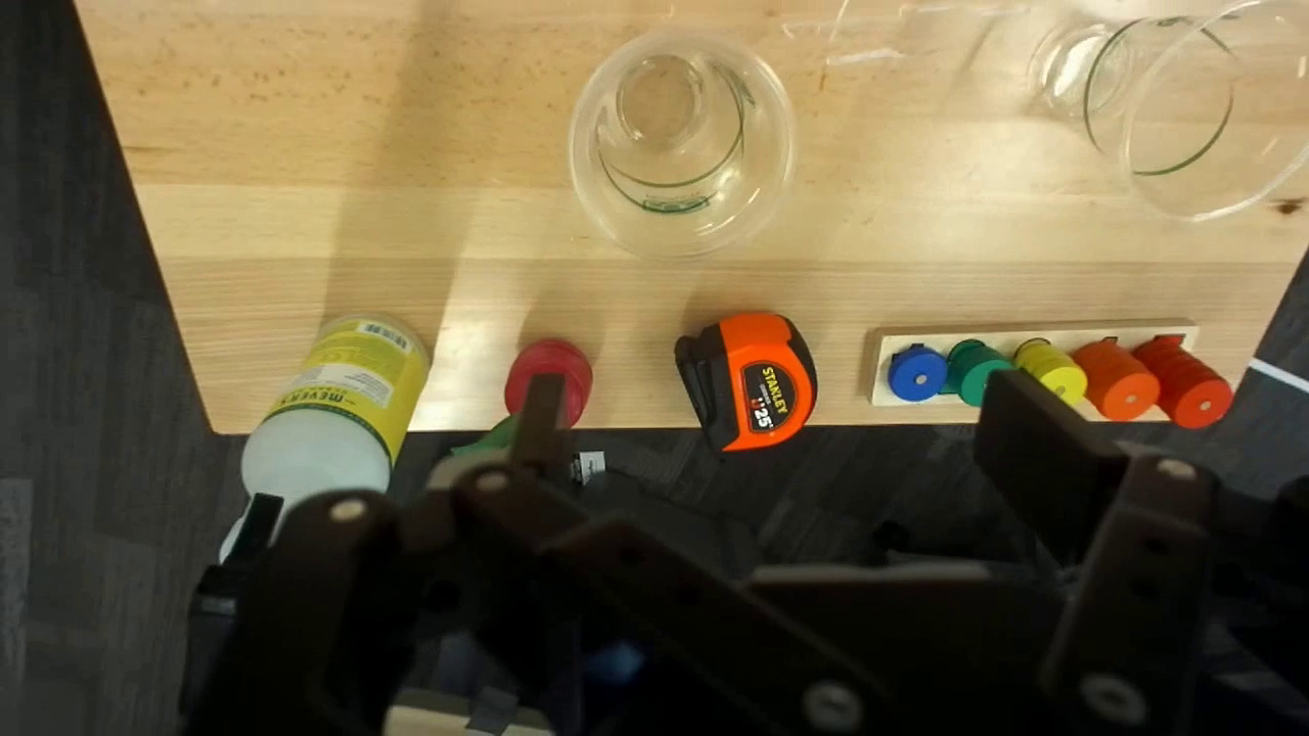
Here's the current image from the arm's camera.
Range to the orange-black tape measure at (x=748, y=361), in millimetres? roughly 439 mm
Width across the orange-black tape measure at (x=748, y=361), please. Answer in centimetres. roughly 7.7 cm
